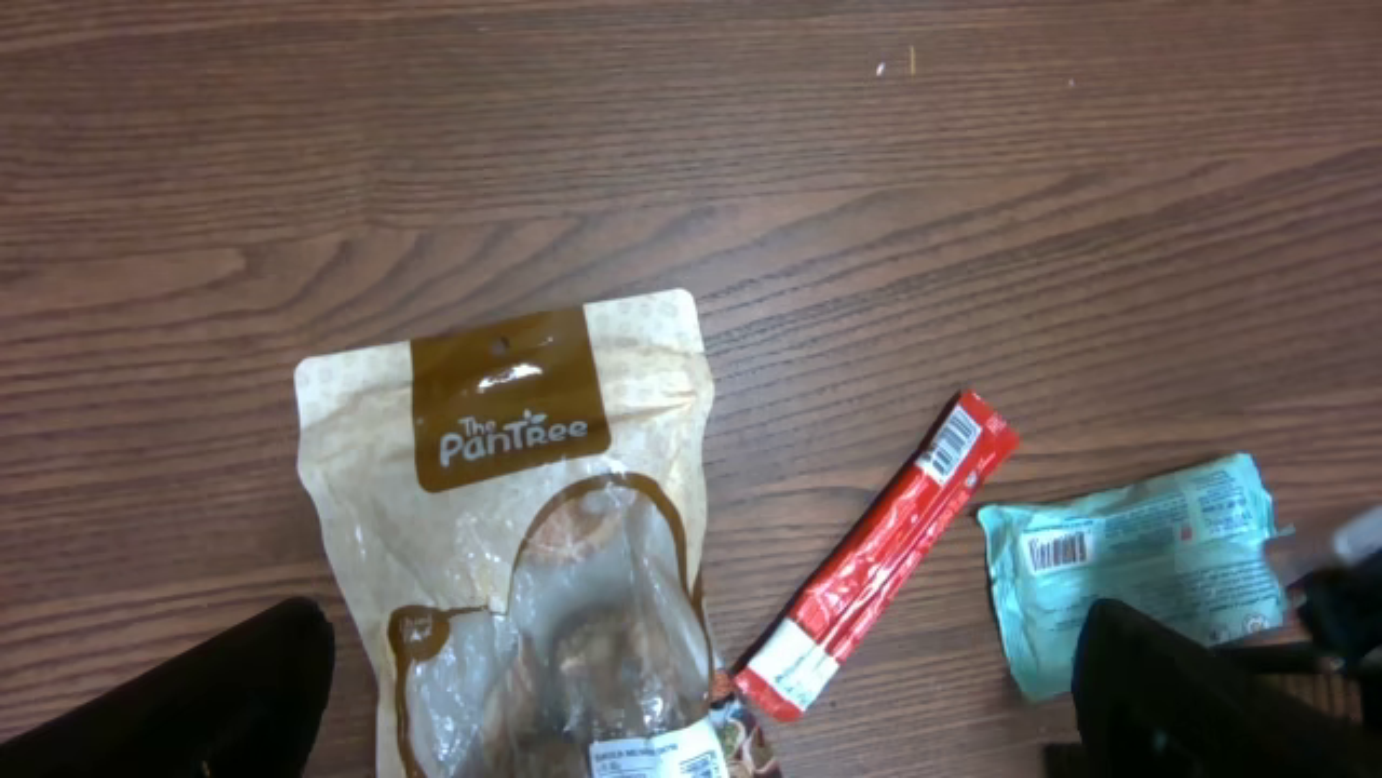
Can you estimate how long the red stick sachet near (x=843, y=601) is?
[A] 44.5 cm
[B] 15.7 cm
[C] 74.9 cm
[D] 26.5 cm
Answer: B
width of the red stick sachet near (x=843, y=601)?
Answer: 3.0 cm
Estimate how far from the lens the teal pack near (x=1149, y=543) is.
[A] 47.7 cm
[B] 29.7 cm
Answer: B
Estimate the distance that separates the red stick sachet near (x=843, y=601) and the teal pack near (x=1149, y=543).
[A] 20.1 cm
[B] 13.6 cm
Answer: B
